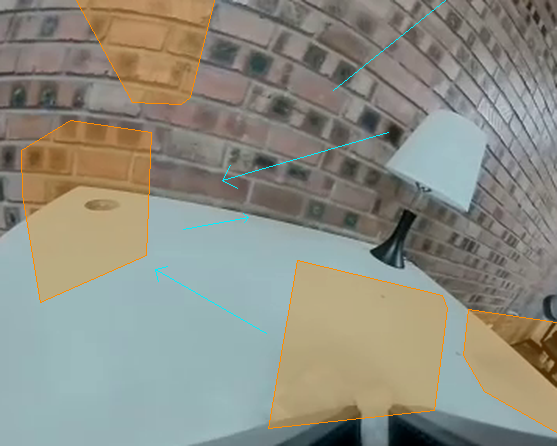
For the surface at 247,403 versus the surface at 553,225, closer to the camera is the surface at 247,403.
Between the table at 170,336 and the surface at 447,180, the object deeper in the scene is the surface at 447,180.
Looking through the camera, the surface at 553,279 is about 115 centimeters away.
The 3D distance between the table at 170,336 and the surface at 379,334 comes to 22 centimeters.
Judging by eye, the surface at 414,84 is 50 centimeters from the camera.
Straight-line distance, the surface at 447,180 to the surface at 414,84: 28 centimeters.
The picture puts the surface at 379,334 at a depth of 24 centimeters.
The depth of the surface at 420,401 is 14 centimeters.
